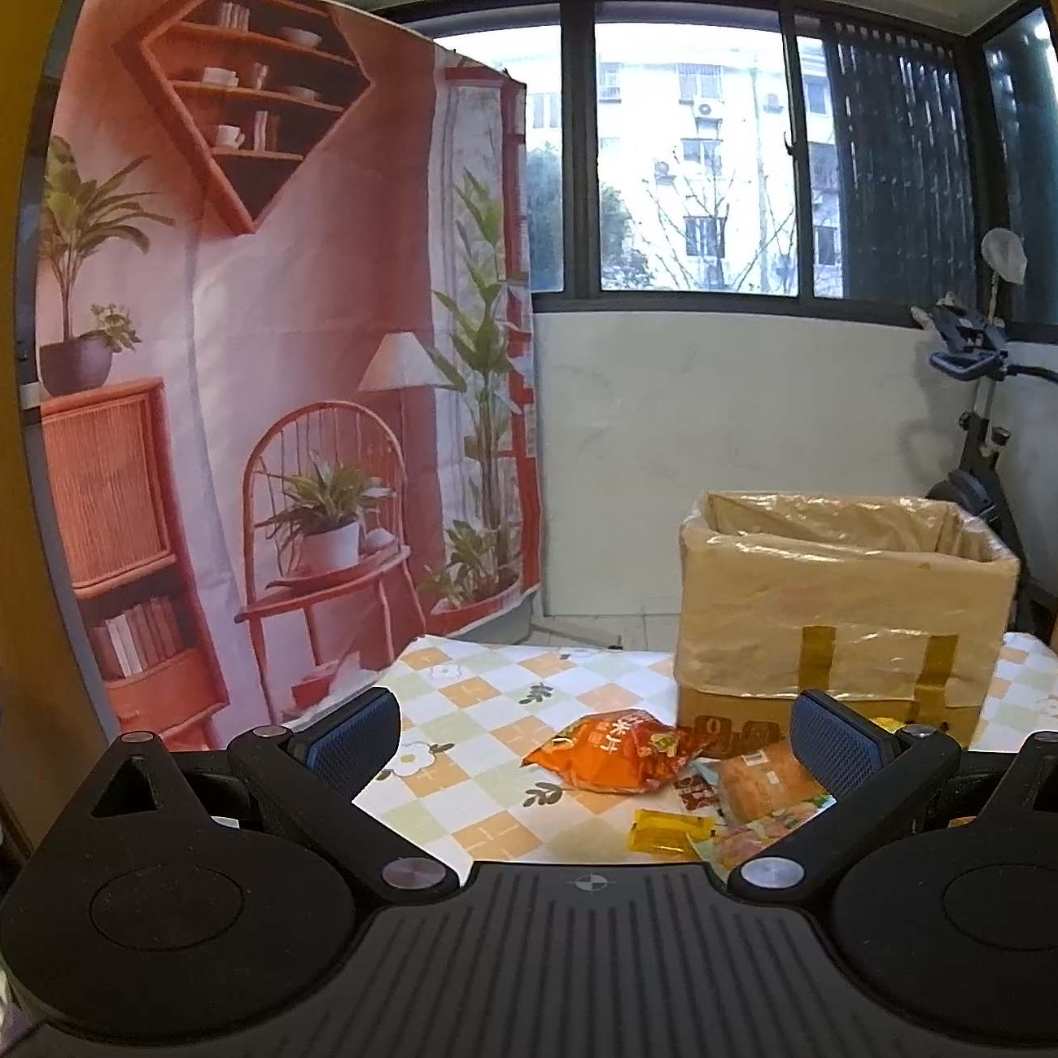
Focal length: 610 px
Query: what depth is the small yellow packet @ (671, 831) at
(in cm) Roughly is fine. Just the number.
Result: 40
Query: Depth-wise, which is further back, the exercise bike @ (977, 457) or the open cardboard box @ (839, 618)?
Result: exercise bike
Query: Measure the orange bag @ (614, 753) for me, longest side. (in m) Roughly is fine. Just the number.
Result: 0.12
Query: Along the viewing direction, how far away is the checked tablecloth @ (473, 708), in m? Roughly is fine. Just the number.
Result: 0.62
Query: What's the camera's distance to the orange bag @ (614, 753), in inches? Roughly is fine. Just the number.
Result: 17
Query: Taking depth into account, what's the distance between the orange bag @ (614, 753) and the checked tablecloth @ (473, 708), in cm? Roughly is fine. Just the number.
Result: 24
